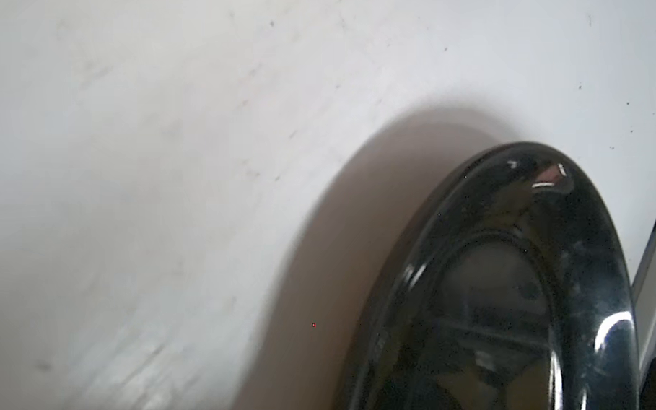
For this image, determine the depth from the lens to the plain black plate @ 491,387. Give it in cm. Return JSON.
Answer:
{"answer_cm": 14.1}
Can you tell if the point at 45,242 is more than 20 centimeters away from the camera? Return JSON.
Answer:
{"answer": false}
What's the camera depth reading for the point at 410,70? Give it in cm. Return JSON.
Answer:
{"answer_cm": 12.1}
